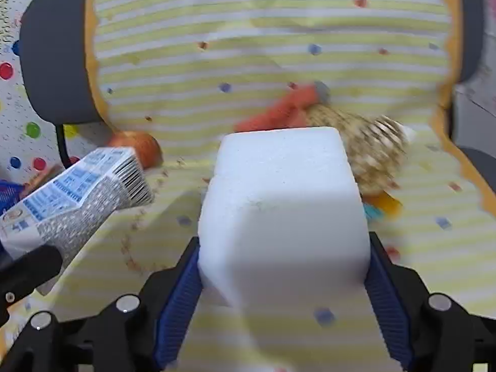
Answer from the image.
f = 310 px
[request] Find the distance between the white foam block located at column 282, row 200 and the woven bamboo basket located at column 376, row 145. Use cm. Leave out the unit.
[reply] 22.5
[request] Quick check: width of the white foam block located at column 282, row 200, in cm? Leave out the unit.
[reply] 6.8
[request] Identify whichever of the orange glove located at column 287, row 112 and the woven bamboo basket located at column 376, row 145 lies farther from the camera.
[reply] orange glove
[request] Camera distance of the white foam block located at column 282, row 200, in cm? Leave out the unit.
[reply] 13.2
